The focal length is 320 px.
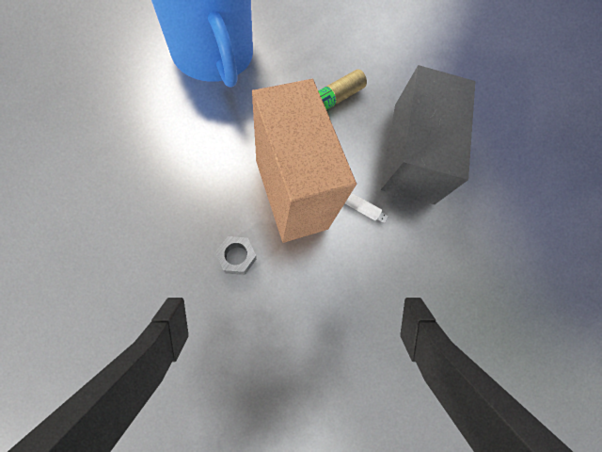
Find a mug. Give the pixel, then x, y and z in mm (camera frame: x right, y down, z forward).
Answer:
[200,40], at (-80, -147, 251)

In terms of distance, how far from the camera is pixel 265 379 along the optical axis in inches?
8.66

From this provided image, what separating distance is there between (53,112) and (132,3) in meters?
0.138

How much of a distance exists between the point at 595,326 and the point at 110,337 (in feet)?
1.231

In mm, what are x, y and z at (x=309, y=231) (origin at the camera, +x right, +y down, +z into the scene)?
(7, 4, 244)

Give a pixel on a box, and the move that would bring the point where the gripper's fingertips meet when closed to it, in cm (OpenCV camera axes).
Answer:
(299,158), offset (0.2, -8.2, 2.7)

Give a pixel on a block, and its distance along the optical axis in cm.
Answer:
[430,137], 23.9 cm

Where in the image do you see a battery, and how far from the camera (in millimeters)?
(342, 88), 284 millimeters

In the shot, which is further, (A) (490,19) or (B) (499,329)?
(A) (490,19)

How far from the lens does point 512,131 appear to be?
0.312 m

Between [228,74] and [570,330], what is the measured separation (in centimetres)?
34.0

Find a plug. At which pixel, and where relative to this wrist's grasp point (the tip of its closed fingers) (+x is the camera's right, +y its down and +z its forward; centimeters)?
(366, 208), offset (5.7, -5.8, 10.9)

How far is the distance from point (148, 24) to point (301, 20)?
15.1 centimetres

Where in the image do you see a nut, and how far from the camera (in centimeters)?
[228, 248], 23.7 centimeters

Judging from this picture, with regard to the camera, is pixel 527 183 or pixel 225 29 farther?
pixel 527 183

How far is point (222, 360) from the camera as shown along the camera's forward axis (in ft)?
0.725

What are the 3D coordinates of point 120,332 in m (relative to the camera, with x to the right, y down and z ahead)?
(-0.125, 0.074, 0.219)

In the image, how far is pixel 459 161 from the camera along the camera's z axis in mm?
235

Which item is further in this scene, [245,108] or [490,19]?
[490,19]

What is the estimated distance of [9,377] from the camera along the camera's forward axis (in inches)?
8.05

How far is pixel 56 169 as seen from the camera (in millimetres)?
251

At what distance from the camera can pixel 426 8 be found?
35.3 cm

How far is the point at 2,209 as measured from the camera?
237mm
